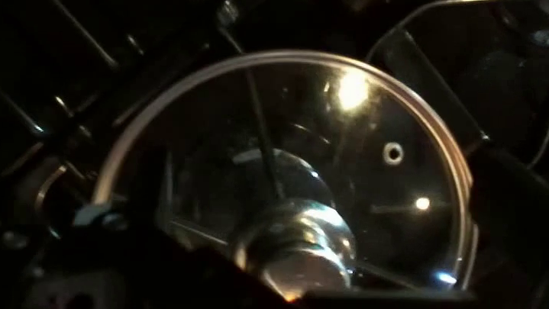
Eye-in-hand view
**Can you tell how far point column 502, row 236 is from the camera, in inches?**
6.0in

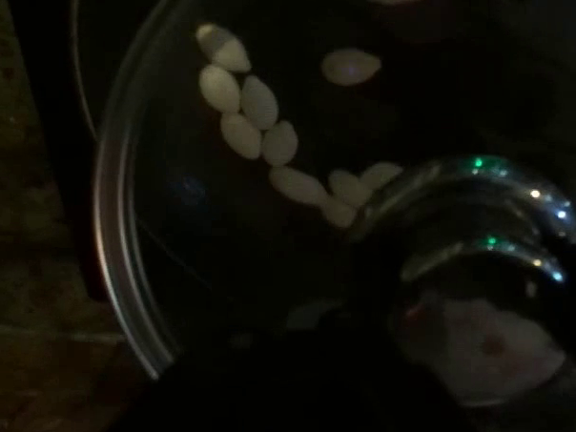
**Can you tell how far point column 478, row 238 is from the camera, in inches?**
5.9in

